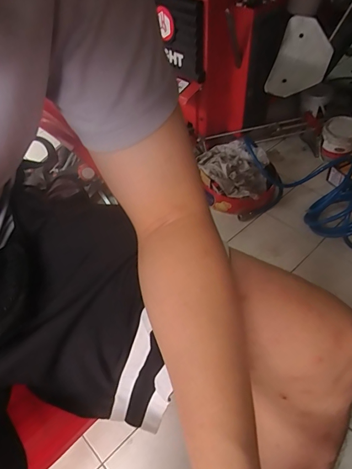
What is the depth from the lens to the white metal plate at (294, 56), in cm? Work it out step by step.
Edge pixels: (314, 17), (284, 97)
Actual span across the view ~ 25.9 cm
Apparent span = sqrt((314 - 284)**2 + (97 - 17)**2) = 85 px
Focal length ~ 350 px
Depth = focal length * actual span / apparent span = 350 * 25.9 / 85 = 106.6 cm
